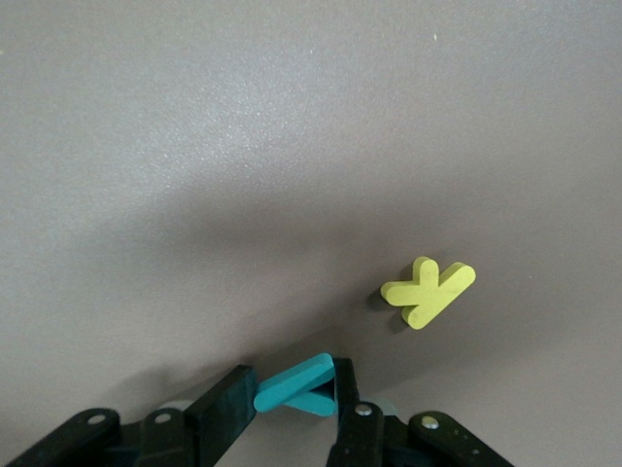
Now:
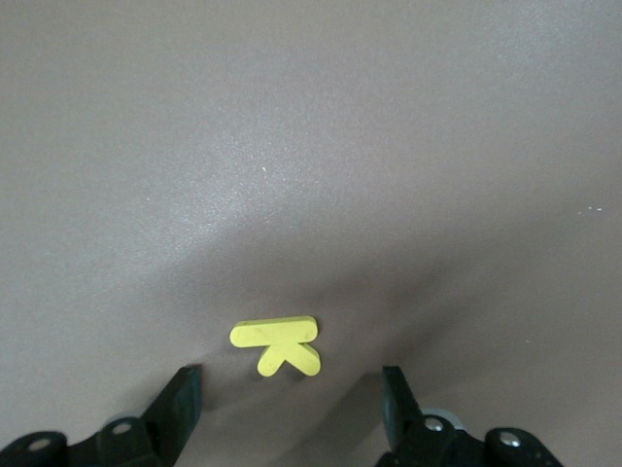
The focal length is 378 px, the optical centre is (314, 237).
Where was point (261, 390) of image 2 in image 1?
[400, 266]
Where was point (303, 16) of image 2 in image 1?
out of view
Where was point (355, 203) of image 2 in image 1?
[517, 85]
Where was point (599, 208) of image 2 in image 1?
out of view
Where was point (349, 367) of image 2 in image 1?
[485, 252]
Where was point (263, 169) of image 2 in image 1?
[433, 34]
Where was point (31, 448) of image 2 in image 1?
on the gripper
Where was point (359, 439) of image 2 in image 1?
[483, 321]
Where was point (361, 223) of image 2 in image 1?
[519, 107]
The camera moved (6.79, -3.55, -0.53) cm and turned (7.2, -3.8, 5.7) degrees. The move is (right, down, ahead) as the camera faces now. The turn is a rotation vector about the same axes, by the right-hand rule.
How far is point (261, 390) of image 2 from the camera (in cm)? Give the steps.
Same point in image 1: (400, 266)
Lens distortion: small
Without the rotation = (400, 266) rotated by (-7.2, 3.8, -5.7) degrees = (433, 305)
Shift in x = 433 − 261 = 172 px
Pixels from centre = 433 − 314 = 119 px
Depth = (focal length × move right − pixels from centre × move ahead) ÷ shift = (378 × 6.79 − 119 × (-0.53)) ÷ 172 = (2566.62 − (-63.07)) ÷ 172 = 2629.69 ÷ 172 = 15.3 cm
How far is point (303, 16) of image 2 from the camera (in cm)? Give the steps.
Same point in image 1: out of view, so can't triangulate
Depth ≈ 15.2 cm
